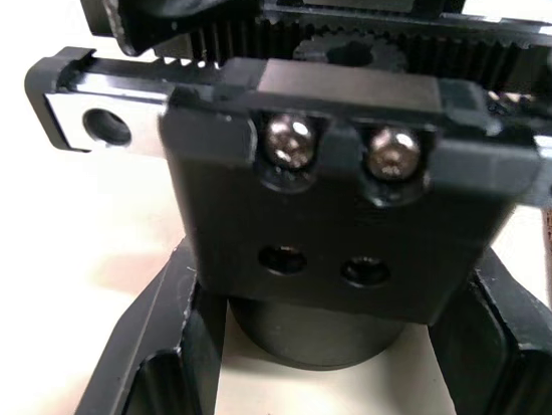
Q: How far from the camera would you say pixel x=242, y=50 is? Use a full sentence.
A: Looking through the camera, pixel x=242, y=50 is about 6.1cm away.
Q: From the camera, how far is pixel x=43, y=242? Use a full sentence.
A: The distance from the camera to pixel x=43, y=242 is 10.5cm.
Q: Tell me the distance between the camera and pixel x=34, y=355. Use a full sentence.
A: Pixel x=34, y=355 is at a depth of 8.6cm.
Q: Next, the distance between pixel x=403, y=274 and pixel x=271, y=313. Use a full sentence.
A: The straight-line distance between pixel x=403, y=274 and pixel x=271, y=313 is 2.8cm.
Q: Tell me how far into the scene pixel x=3, y=203 sits, measured from the camera. Use a full sentence.
A: The scene depth at pixel x=3, y=203 is 11.4cm.
